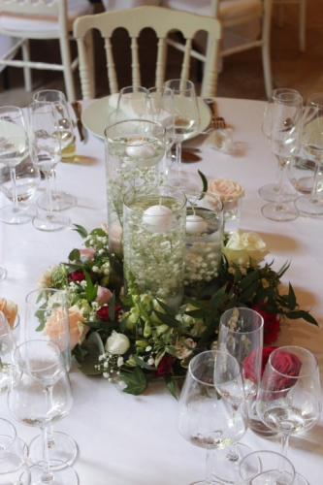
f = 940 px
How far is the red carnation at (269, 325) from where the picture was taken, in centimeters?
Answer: Roughly 141.3 centimeters.
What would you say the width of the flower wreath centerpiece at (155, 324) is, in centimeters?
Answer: Roughly 33.3 centimeters.
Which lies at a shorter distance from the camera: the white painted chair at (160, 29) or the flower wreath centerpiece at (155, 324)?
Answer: The flower wreath centerpiece.
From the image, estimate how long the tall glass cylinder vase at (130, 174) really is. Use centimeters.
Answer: Roughly 27.1 centimeters.
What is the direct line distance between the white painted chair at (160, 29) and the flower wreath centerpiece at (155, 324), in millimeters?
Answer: Roughly 1166 millimeters.
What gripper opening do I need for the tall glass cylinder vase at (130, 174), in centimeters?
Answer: Roughly 8.9 centimeters.
